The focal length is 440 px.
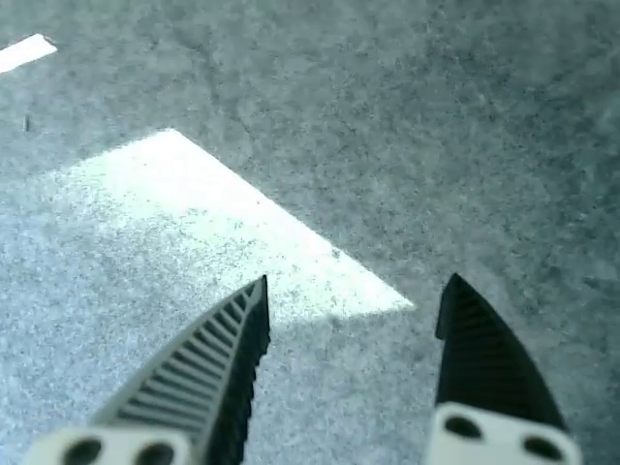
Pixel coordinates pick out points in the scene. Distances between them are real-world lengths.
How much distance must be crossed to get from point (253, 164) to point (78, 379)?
187mm

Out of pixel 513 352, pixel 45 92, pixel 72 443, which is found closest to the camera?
pixel 72 443

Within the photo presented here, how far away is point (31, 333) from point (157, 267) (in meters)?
0.111

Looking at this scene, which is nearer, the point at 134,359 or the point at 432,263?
the point at 432,263

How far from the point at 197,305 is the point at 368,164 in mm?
130

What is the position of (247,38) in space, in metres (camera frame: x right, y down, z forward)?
(-0.034, -0.106, 0.237)

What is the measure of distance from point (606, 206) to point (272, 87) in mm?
175

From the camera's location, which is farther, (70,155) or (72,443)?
(70,155)

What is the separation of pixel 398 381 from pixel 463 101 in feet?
0.484

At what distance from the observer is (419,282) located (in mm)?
227

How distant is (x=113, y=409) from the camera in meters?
0.081

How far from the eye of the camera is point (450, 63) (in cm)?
21.4

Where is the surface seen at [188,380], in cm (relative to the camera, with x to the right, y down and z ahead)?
(-2.5, 2.9, 8.9)

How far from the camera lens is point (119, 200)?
0.875ft

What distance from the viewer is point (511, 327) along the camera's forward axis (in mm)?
220

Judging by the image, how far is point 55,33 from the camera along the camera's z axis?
0.873ft

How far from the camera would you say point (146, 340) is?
273 mm

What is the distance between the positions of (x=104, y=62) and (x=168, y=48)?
0.141 ft

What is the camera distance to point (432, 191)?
0.726 ft

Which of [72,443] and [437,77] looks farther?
[437,77]

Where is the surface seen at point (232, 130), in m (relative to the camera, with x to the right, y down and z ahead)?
(-0.043, -0.058, 0.244)

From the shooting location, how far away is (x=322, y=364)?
244mm

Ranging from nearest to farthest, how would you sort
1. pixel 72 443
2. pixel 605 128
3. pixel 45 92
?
pixel 72 443 < pixel 605 128 < pixel 45 92
